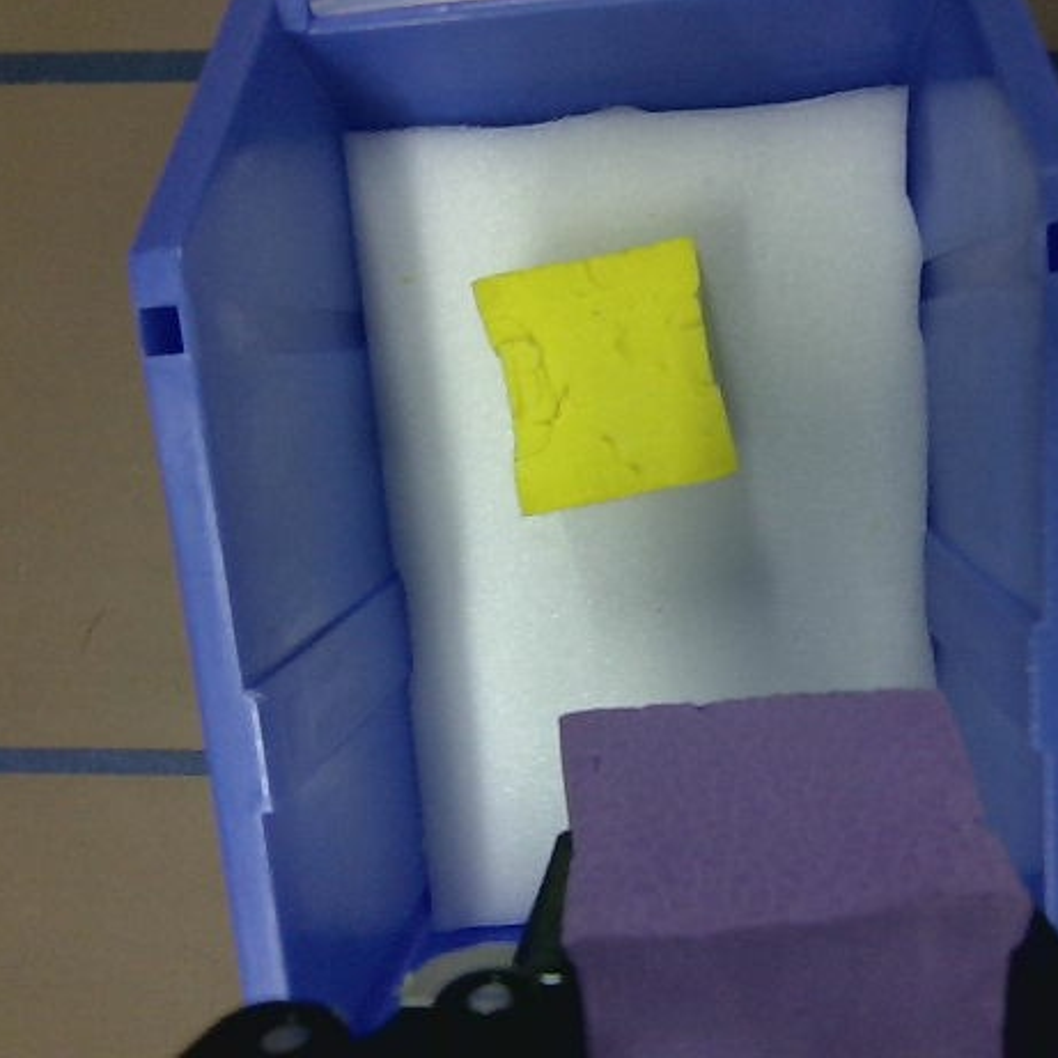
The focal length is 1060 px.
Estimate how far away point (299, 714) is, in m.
0.265
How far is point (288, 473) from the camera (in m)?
0.272
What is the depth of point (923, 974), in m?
0.134
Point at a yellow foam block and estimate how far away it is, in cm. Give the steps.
Position in the image: (600, 345)
Edges: (583, 262), (630, 494)
Size in the image = √((630 - 583)² + (494 - 262)²) = 237 px
Real size ≈ 6.1 cm
Depth = focal length × real size / size in the image = 1060 × 6.1 / 237 = 27.3 cm
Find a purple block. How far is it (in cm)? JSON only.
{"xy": [795, 887], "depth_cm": 13.6}
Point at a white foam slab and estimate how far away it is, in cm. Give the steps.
Position in the image: (763, 581)
Edges: (393, 532), (923, 481)
Size in the image = √((923 - 393)² + (532 - 481)²) = 532 px
Real size ≈ 16.9 cm
Depth = focal length × real size / size in the image = 1060 × 16.9 / 532 = 33.7 cm
